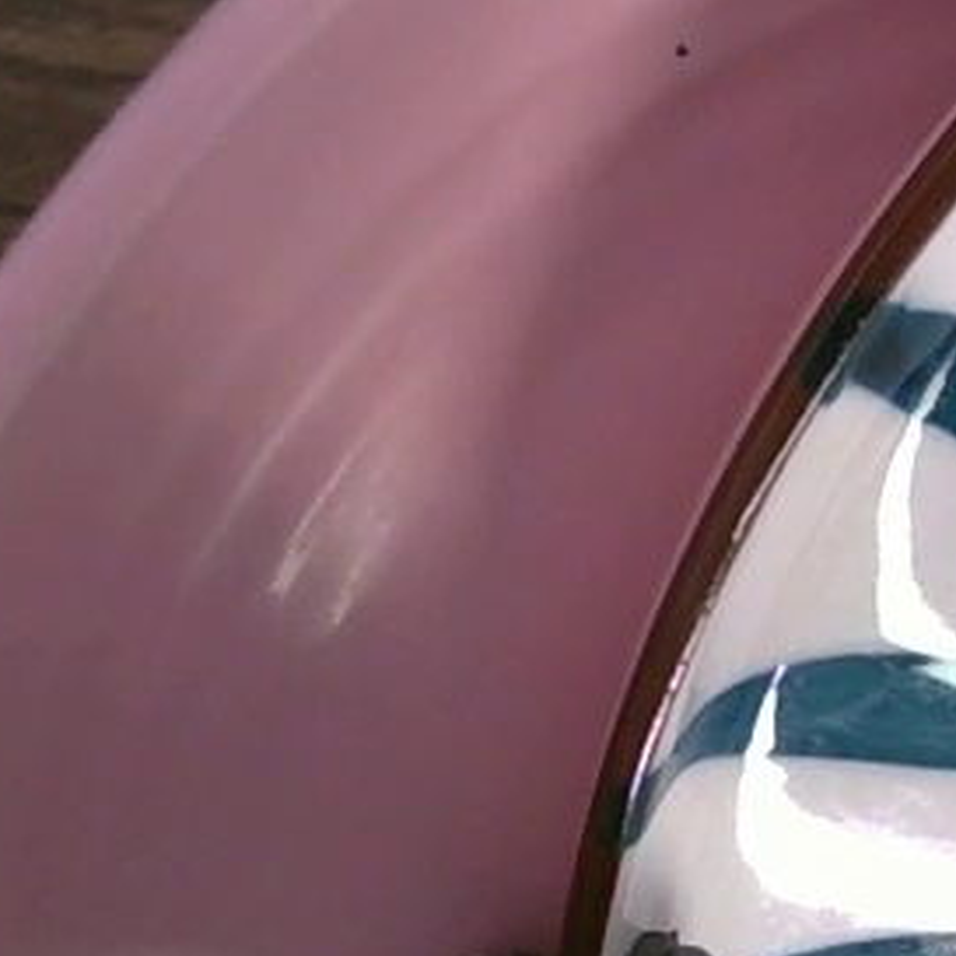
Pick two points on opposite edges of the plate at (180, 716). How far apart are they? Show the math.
Actual size ≈ 4.4 cm
Edges: (39, 215), (644, 626)
Size in the image = √((644 - 39)² + (626 - 215)²) = 731 px
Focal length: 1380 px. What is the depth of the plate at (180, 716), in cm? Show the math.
Distance = focal length · actual size / size in the image = 1380 · 4.4 / 731 = 8.3 cm
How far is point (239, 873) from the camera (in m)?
0.086
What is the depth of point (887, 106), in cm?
8.6
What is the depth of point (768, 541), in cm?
8.5
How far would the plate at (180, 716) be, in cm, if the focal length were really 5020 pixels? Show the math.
Distance = focal length · actual size / size in the image = 5020 · 4.4 / 731 = 30.2 cm
